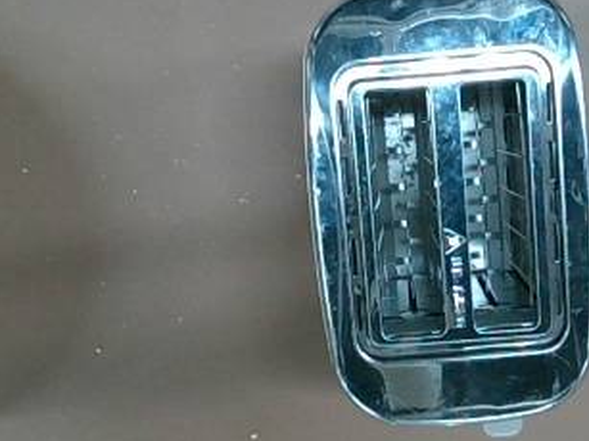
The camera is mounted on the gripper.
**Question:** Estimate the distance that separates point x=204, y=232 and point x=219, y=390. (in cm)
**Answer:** 13.1 cm.

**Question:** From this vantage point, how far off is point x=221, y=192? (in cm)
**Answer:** 60.0 cm.

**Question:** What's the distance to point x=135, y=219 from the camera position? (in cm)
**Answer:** 61.2 cm.

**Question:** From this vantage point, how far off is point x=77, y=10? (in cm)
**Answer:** 59.6 cm.

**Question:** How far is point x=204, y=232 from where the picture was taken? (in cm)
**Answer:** 60.6 cm.

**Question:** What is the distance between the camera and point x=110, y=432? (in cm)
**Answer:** 64.0 cm.

